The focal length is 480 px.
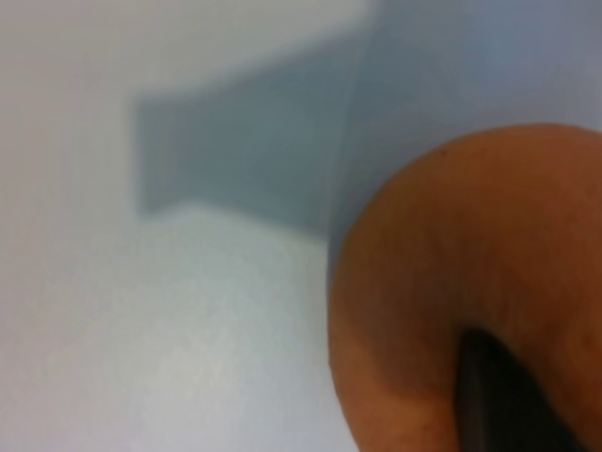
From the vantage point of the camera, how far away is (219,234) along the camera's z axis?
0.071 metres

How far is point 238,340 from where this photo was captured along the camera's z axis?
7.4 cm

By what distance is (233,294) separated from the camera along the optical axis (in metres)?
0.073

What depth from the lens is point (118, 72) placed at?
0.067 m
